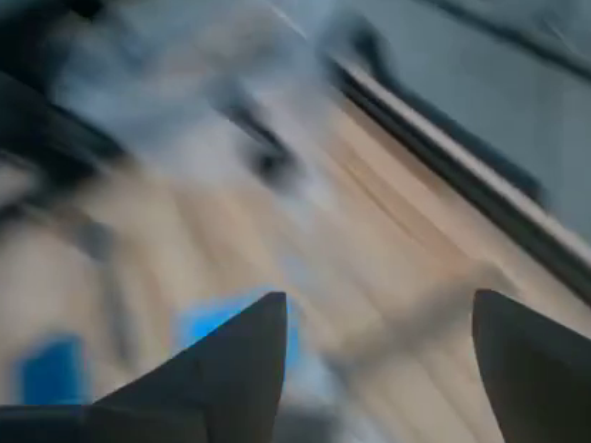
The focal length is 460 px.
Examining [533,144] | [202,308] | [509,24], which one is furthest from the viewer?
[509,24]

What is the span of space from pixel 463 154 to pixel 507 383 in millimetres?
401

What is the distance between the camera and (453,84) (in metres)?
1.78

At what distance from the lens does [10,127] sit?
0.59 meters

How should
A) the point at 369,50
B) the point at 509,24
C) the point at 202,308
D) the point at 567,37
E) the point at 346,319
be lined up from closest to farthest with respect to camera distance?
the point at 346,319
the point at 202,308
the point at 369,50
the point at 567,37
the point at 509,24

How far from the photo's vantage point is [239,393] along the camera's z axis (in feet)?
0.23

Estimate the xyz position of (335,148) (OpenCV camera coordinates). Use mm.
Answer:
(48, -84, 536)

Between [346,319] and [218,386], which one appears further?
[346,319]

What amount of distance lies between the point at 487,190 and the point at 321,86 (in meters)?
0.29

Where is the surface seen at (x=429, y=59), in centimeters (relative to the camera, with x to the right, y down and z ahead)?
(57.1, -69.0, 192.1)

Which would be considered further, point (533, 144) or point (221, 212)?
point (533, 144)

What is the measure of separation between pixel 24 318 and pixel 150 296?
6.49 inches

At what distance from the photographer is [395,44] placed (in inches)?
81.19

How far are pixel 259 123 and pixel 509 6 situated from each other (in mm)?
1809

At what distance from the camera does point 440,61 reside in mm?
1889

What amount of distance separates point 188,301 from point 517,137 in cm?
140.0

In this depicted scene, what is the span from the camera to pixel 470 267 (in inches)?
15.19

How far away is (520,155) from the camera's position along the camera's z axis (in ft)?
4.81

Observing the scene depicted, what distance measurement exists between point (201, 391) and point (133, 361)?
1.428ft

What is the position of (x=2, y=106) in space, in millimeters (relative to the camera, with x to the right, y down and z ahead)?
(-343, -136, 577)

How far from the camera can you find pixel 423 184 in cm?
45.9

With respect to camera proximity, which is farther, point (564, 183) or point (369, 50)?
point (564, 183)

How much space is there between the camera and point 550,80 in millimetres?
1606
